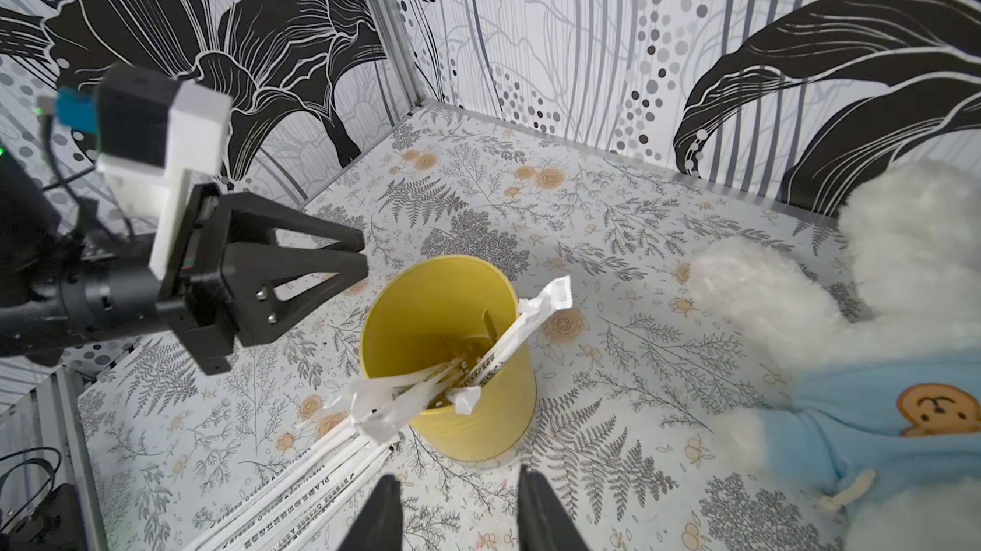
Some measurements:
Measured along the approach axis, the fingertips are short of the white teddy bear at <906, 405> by 11 cm.
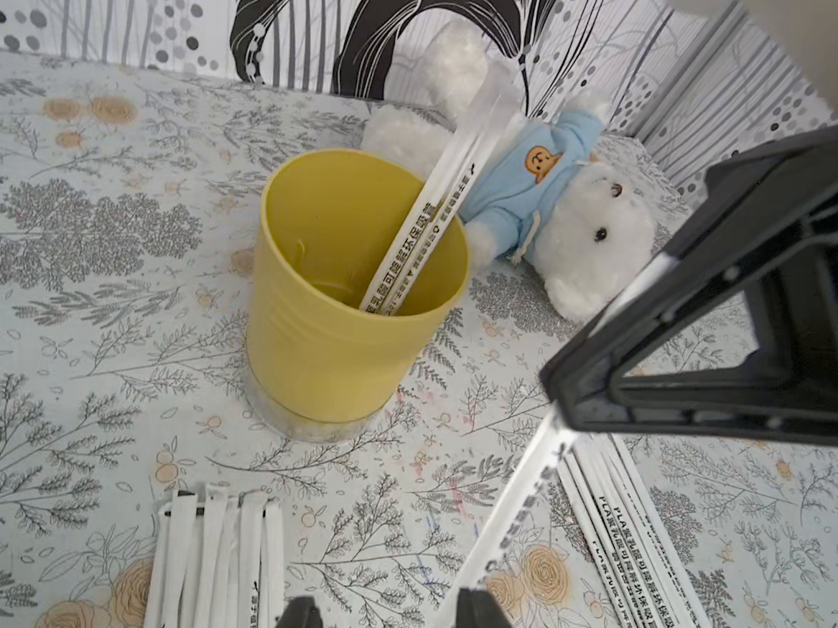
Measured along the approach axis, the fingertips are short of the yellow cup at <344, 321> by 14 cm.
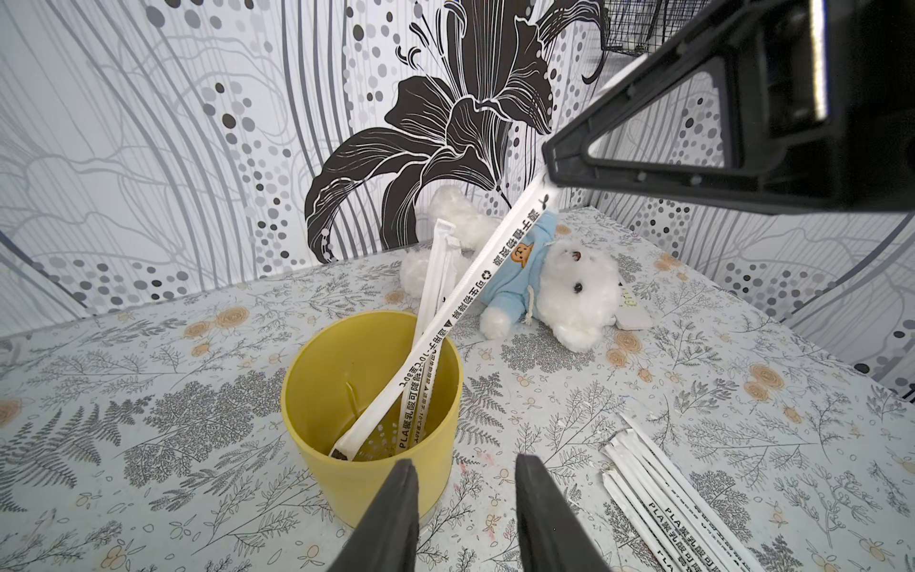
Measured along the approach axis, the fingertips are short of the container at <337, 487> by 6 cm.
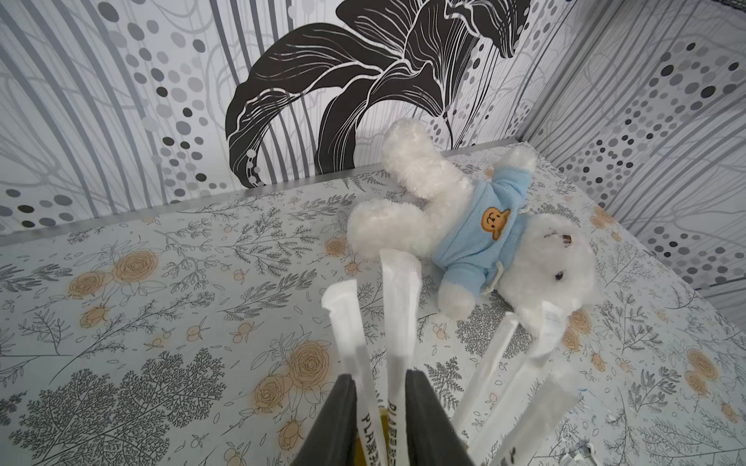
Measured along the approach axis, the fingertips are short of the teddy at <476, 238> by 22 cm.
